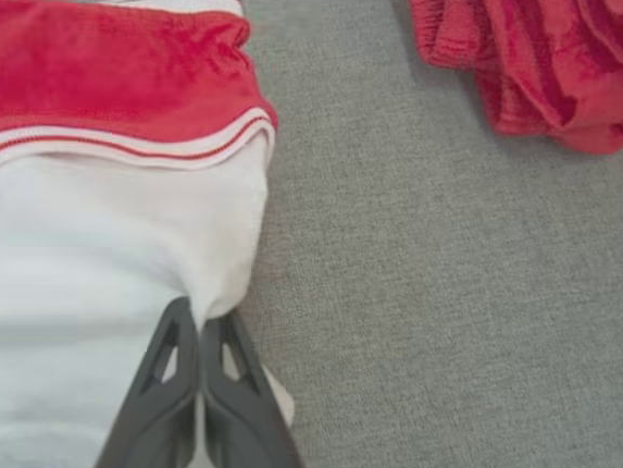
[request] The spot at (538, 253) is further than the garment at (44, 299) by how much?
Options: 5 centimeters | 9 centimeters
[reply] 9 centimeters
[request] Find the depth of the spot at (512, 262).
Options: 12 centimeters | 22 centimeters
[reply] 22 centimeters
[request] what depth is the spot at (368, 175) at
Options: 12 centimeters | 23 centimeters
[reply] 23 centimeters
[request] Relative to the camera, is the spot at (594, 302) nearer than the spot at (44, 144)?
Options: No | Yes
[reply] No
